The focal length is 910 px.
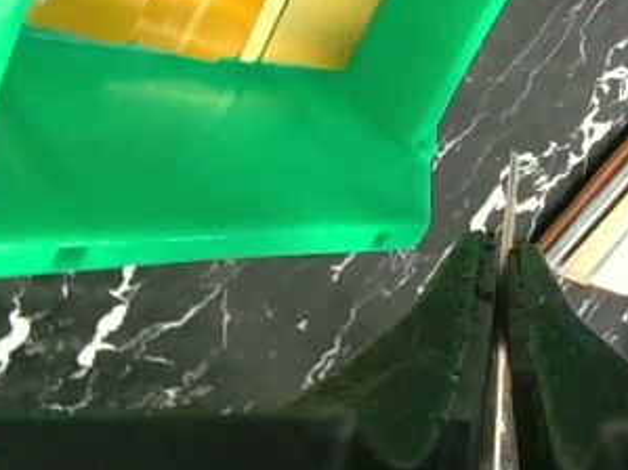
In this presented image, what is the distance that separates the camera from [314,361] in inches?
17.71

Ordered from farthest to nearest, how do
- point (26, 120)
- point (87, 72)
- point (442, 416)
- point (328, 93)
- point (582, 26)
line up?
point (582, 26) → point (328, 93) → point (87, 72) → point (26, 120) → point (442, 416)

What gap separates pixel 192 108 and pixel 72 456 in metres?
0.222

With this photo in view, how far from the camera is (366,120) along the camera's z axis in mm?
296

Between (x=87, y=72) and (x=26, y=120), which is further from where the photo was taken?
(x=87, y=72)

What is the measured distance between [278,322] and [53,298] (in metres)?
0.109

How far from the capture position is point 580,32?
0.381m

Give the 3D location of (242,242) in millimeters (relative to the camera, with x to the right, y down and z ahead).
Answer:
(-16, 1, 223)

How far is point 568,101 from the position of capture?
0.413 metres

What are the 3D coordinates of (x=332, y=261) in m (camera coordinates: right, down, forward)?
(0.010, 0.011, 0.401)

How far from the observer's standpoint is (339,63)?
30.6cm

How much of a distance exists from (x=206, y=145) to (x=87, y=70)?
34 millimetres

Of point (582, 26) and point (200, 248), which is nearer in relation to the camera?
point (200, 248)

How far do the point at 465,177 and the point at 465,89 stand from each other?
0.057 m

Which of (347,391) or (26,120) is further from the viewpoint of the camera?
(26,120)

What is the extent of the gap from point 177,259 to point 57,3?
2.80 inches

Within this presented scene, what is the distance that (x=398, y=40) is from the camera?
0.292m

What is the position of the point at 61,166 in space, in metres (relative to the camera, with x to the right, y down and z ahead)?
(-0.052, -0.015, 0.209)

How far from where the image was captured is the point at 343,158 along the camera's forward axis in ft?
0.889

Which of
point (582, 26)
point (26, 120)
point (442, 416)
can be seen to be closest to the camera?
point (442, 416)

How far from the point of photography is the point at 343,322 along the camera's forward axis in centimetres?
44.0

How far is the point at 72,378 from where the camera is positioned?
1.187ft
